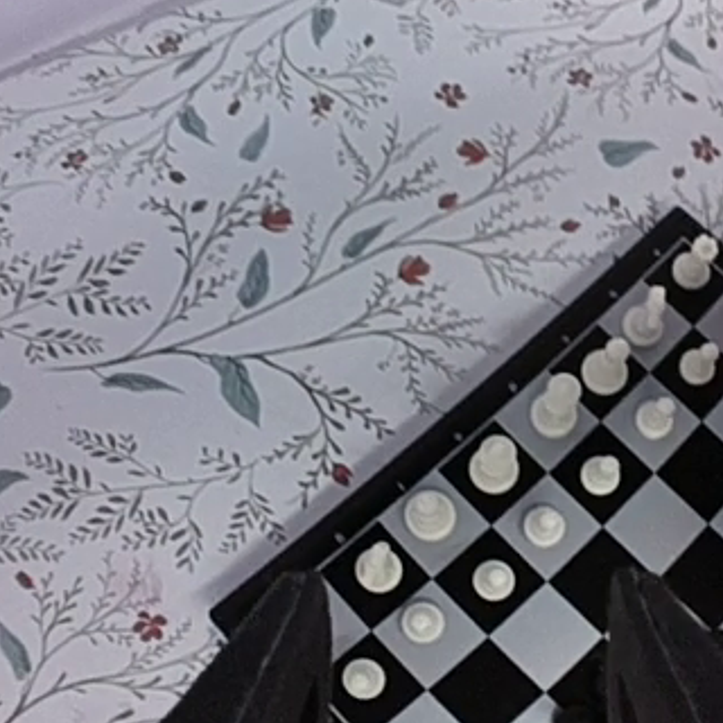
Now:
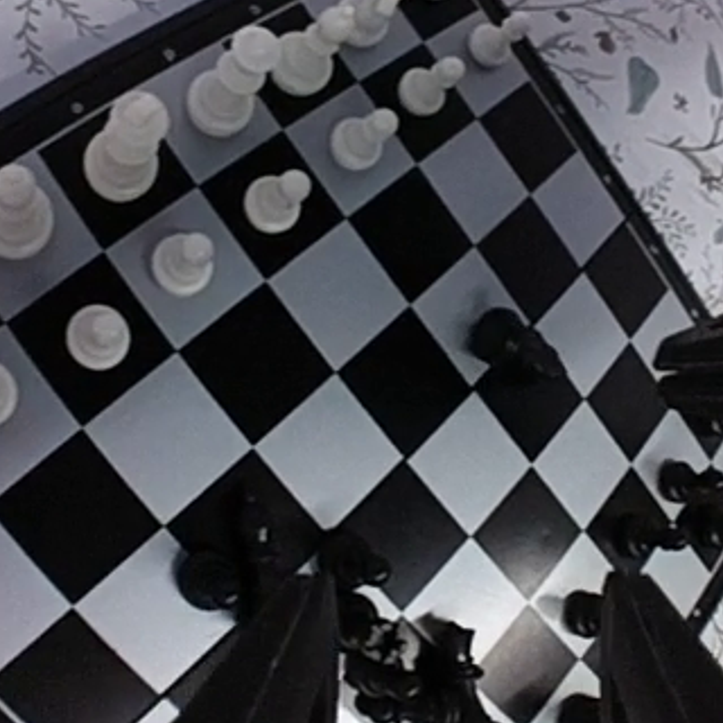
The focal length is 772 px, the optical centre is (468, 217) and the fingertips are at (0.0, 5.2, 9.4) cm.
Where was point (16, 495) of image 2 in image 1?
[446, 682]
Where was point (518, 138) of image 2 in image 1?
out of view
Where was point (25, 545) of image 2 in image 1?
[453, 711]
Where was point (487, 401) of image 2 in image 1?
out of view
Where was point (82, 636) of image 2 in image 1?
out of view
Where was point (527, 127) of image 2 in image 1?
out of view
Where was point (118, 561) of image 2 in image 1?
[514, 717]
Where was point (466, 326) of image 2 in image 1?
out of view
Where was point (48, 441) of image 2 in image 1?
[466, 647]
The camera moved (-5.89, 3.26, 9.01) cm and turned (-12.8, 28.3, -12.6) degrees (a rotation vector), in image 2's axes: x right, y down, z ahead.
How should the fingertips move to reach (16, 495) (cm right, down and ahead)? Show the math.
In image 1: (446, 682)
Lens distortion: too large to triangulate
Estimated depth ≈ 15.3 cm
Right of the camera ≈ -10.7 cm
Down from the camera ≈ 6.6 cm
From the fingertips = (right, down, depth) - fingertips = (-10.7, 6.6, 15.3) - (0.0, 5.2, 9.4) = (-10.7, 1.4, 5.9) cm
If I closed now, would that point be between the fingertips? no
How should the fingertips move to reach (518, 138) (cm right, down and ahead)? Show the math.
In image 1: out of view, so can't triangulate
Estimated depth ≈ 26.6 cm
Right of the camera = (x - centre x) * depth / focal length = (518 - 468) * 26.6 / 772 = 1.7 cm
Down from the camera = (y - centre y) * depth / focal length = (138 - 217) * 26.6 / 772 = -2.7 cm
From the fingertips = (right, down, depth) - fingertips = (1.7, -2.7, 26.6) - (0.0, 5.2, 9.4) = (1.7, -7.9, 17.2) cm
If I closed now, would that point be between the fingertips? no
